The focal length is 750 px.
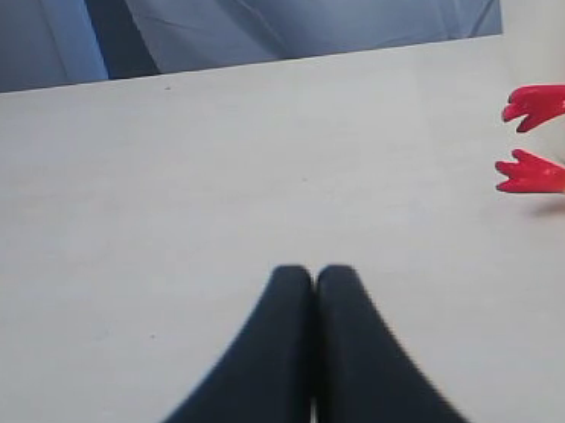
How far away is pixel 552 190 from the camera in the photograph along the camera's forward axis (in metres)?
0.419

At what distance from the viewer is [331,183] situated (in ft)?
1.660

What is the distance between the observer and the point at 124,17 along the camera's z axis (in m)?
0.968

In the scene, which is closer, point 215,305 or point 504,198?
point 215,305

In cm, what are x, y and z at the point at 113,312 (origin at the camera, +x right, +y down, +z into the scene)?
(-9.4, 5.5, 43.4)

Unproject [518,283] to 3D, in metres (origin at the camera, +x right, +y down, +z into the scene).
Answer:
(0.124, 0.038, 0.399)

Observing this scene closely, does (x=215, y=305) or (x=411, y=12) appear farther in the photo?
(x=411, y=12)

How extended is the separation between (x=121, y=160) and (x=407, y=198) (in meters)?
0.229

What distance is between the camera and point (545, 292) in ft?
1.281

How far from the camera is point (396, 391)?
0.271ft

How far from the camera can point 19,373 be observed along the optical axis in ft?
1.340

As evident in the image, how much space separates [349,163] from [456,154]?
2.89 inches

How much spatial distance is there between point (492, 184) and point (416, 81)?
16.6 cm

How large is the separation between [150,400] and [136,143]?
0.882 feet

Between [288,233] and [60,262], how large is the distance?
144mm

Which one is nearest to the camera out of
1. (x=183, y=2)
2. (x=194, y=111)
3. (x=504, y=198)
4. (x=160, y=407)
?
(x=160, y=407)

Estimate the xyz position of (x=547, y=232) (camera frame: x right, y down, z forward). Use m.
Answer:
(0.151, 0.012, 0.429)

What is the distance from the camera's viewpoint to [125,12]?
96.4cm

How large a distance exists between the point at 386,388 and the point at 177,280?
1.224ft

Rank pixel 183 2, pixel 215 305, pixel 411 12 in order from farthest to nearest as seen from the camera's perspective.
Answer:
pixel 183 2, pixel 411 12, pixel 215 305

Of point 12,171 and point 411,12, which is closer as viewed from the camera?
point 12,171

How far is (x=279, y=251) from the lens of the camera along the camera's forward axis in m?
0.454

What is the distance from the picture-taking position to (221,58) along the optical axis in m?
0.975
